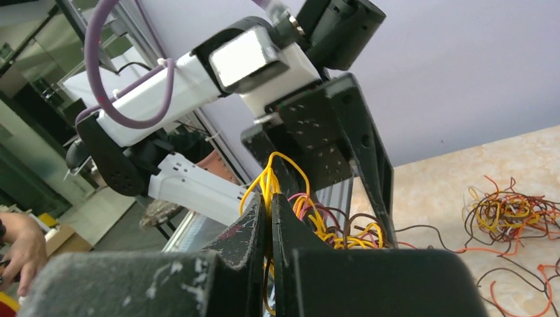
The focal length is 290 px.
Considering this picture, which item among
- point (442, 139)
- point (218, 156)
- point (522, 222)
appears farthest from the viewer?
point (218, 156)

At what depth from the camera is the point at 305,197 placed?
22.1cm

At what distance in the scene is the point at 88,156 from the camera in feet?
1.785

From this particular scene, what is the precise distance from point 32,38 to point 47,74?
1.514ft

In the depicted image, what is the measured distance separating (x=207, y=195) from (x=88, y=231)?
4181 millimetres

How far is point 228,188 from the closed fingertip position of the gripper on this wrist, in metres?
0.296

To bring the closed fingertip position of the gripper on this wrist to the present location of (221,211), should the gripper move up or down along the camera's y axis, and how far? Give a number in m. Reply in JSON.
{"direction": "down", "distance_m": 0.056}

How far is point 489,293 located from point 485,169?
23.7cm

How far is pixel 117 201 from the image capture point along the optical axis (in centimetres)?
414.2

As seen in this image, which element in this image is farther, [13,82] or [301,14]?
[13,82]

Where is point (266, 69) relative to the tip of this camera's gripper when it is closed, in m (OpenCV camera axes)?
(-0.005, -0.079, 0.034)

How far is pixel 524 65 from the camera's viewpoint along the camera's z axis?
0.501 meters

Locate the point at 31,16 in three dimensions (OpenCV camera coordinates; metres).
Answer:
(-3.152, -1.818, 3.579)

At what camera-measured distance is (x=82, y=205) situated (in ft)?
12.962

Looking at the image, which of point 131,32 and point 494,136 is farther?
point 131,32

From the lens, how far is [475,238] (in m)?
0.414

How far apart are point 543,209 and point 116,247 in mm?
3720

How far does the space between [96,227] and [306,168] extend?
4405mm

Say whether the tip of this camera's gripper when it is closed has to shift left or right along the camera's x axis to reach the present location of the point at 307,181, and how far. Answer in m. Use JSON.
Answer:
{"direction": "right", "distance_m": 0.026}

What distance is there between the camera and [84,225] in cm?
375.2

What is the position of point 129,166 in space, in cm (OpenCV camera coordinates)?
(-20.5, 0.8, 38.6)

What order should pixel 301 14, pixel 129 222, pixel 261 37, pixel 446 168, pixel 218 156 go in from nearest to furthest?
pixel 261 37
pixel 301 14
pixel 446 168
pixel 218 156
pixel 129 222

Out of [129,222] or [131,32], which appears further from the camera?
[129,222]

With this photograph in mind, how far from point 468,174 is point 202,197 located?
0.465 m

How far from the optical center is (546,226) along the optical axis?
371 millimetres

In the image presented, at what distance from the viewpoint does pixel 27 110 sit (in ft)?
12.344

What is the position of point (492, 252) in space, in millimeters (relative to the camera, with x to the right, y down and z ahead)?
(291, 126, 385)
